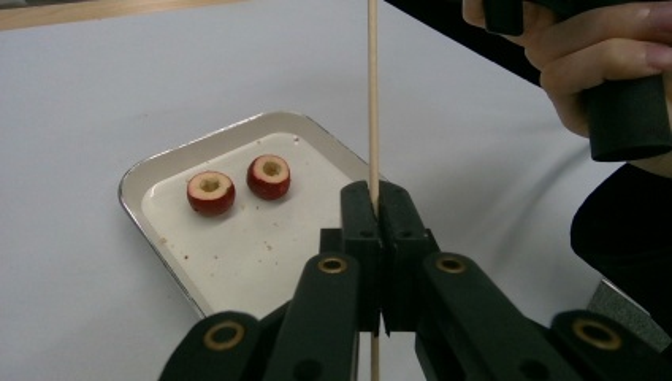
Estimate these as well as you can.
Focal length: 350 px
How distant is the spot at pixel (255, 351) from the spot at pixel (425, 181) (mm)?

Approximately 250 mm.

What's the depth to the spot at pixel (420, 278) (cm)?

7.1 cm, roughly.

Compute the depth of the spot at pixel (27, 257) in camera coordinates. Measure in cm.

I'd estimate 18.9 cm.

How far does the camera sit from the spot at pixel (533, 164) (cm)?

Somewhere near 32.9 cm.

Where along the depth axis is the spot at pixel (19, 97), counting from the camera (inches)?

Approximately 10.6 in.

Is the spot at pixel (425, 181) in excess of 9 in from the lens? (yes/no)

yes

